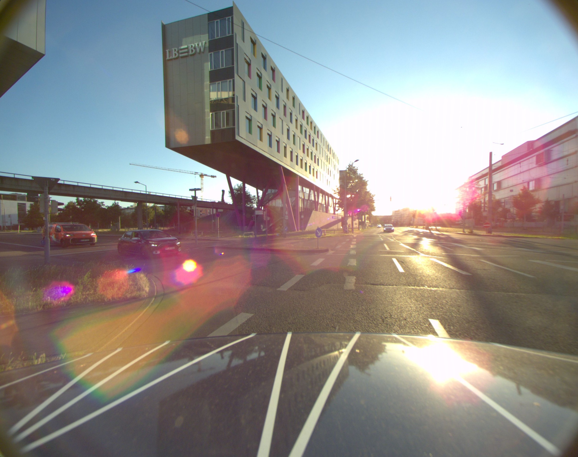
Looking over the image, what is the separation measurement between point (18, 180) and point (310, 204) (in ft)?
161

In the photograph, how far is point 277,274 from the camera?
710cm

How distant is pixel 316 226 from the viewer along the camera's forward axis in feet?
177

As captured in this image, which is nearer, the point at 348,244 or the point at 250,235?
the point at 348,244

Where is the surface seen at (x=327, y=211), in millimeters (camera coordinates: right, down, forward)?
(12076, -6196, 65195)

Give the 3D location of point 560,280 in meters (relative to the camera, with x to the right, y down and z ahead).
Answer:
(7.26, 1.32, 5.44)

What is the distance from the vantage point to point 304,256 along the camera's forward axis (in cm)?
1056

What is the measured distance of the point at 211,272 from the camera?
7.60 meters

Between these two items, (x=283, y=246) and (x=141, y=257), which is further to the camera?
(x=283, y=246)

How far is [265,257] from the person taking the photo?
10575 millimetres

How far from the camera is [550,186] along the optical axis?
55.6m

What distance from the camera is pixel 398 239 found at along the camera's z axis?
1785cm

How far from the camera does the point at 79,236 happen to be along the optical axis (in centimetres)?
1595

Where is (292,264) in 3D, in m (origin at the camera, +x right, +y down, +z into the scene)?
(0.09, 1.45, 8.59)

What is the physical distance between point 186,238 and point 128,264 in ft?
59.9

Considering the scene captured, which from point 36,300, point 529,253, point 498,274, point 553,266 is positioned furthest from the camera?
point 529,253

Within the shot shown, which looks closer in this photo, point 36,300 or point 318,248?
point 36,300

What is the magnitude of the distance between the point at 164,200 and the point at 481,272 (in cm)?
4431

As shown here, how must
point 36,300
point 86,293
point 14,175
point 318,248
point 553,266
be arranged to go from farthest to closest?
point 14,175, point 318,248, point 553,266, point 86,293, point 36,300

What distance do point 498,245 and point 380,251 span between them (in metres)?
7.16

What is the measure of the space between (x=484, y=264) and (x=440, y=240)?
31.7ft

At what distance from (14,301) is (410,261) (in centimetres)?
1208

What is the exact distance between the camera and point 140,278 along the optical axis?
21.3ft
